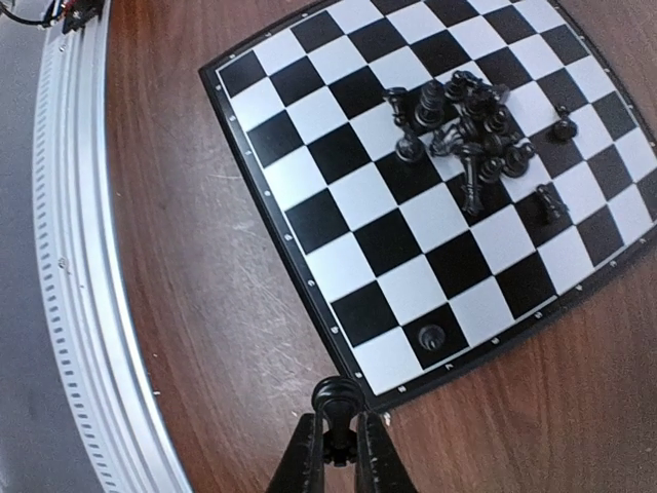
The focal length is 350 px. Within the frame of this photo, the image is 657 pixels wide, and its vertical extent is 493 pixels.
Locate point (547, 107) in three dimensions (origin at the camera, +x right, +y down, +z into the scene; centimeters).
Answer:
(14.1, -9.0, 18.9)

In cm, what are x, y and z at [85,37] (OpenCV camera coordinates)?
(-29.8, -24.8, 29.4)

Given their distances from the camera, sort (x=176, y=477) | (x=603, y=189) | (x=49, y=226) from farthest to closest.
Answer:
(x=49, y=226)
(x=176, y=477)
(x=603, y=189)

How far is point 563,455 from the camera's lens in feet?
0.609

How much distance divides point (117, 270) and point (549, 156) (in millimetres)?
337

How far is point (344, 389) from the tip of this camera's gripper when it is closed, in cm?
1.4

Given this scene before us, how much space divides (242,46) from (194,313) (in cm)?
20.5

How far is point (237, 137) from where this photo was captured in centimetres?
22.5

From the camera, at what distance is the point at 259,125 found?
0.223 metres

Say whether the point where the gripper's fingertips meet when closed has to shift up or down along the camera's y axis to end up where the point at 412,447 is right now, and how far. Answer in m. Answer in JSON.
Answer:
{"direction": "down", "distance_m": 0.085}

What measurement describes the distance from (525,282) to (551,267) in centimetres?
2.1

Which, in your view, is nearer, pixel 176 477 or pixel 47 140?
pixel 176 477

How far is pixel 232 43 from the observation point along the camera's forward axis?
0.251 meters

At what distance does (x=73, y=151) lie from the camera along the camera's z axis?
0.910 ft

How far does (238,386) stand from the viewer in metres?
0.232

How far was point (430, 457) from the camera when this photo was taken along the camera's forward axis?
20.5 centimetres

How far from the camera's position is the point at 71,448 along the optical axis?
0.850ft

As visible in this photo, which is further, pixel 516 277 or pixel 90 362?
pixel 90 362

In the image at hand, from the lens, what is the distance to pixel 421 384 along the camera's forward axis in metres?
0.195

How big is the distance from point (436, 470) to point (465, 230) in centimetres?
16.8

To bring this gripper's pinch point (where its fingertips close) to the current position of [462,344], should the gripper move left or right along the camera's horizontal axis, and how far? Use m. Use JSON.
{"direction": "right", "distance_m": 0.075}

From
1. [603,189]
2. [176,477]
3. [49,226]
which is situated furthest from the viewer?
[49,226]

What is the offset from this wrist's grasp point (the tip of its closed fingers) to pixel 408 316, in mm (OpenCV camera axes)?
(42, -12, 107)

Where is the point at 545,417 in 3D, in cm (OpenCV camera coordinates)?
(14.8, 12.1, 19.2)

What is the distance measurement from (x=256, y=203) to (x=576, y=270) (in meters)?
0.209

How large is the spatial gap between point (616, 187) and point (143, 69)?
40.2cm
